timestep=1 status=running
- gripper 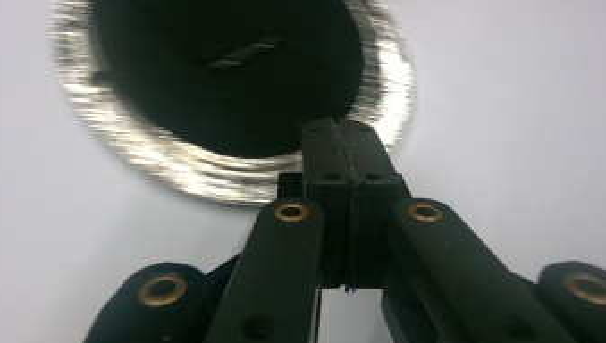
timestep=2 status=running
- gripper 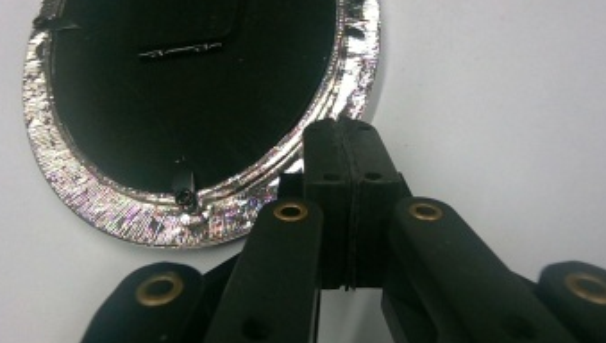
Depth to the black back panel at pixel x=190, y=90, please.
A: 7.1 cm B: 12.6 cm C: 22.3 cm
B
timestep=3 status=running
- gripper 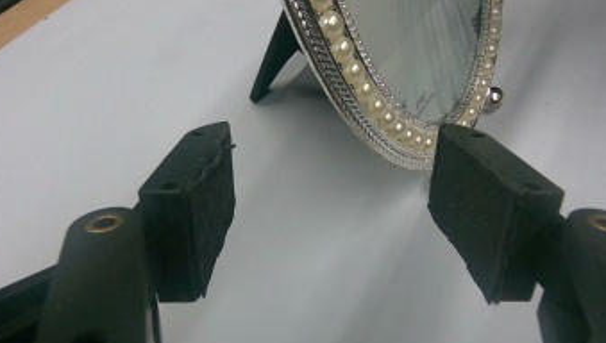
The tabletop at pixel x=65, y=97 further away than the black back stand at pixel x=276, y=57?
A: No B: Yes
B
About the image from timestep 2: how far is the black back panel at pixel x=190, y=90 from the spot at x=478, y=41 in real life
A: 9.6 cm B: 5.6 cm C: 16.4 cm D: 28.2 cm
A
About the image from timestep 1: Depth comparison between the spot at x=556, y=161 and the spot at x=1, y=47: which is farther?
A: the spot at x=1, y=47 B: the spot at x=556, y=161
A
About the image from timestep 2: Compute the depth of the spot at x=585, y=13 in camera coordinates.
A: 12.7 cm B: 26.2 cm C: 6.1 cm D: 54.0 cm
A
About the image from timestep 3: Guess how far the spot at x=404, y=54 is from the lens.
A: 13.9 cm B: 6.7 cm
A
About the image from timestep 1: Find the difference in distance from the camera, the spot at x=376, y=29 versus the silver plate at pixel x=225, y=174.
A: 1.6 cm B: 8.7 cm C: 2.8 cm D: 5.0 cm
C
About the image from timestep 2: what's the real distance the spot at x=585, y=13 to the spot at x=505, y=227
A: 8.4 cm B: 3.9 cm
A
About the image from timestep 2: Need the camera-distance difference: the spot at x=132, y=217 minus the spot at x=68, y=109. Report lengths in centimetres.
-2.0 cm
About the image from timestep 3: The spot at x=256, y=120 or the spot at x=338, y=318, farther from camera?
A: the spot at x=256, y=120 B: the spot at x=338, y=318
A
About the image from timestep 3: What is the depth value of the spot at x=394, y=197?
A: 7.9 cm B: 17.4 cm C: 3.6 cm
B
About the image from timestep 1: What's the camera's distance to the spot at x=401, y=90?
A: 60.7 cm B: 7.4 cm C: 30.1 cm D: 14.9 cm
D
